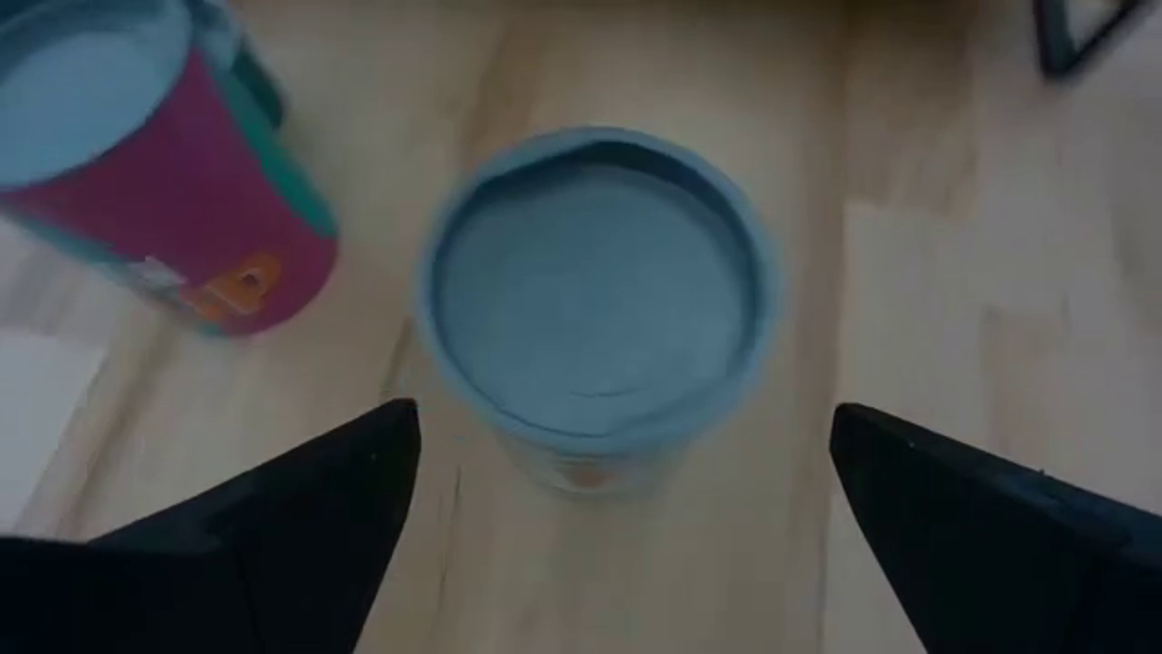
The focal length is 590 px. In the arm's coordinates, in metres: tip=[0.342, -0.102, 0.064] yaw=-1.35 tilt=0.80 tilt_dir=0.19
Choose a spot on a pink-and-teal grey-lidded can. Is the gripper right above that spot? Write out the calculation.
Pink-and-teal grey-lidded can: pixel (151, 178)
Where the gripper would land: (639, 435)
Offset right in the image ≈ -0.104 m
Offset up in the image ≈ 0.056 m
Image right, in the arm's axes = (cos(yaw), sin(yaw)) = (cos(-1.35), sin(-1.35)) = (0.219, -0.976)
Image up, in the arm's axes = (-sin(yaw), cos(yaw)) = (0.976, 0.219)
Move = offset right × image right + offset up × image up = -0.104 × (0.219, -0.976) + 0.056 × (0.976, 0.219) = (0.032, 0.114) m
Target = tip + move = (0.342, -0.102) + (0.032, 0.114) = (0.374, 0.012) m
Distance to move = √(0.032² + 0.114²) = 0.118 m
Lined up (within 0.02 m)? 0.118 ≥ 0.02, so no
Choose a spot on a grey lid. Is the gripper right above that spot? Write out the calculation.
Grey lid: pixel (600, 311)
Where the gripper would land: (639, 435)
Offset right in the image ≈ -0.007 m
Offset up in the image ≈ 0.019 m
Image right, in the arm's axes = (cos(yaw), sin(yaw)) = (cos(-1.35), sin(-1.35)) = (0.219, -0.976)
Image up, in the arm's axes = (-sin(yaw), cos(yaw)) = (0.976, 0.219)
Move = offset right × image right + offset up × image up = -0.007 × (0.219, -0.976) + 0.019 × (0.976, 0.219) = (0.017, 0.011) m
Target = tip + move = (0.342, -0.102) + (0.017, 0.011) = (0.359, -0.091) m
Distance to move = √(0.017² + 0.011²) = 0.02025 m
Lined up (within 0.02 m)? 0.02025 ≥ 0.02, so no
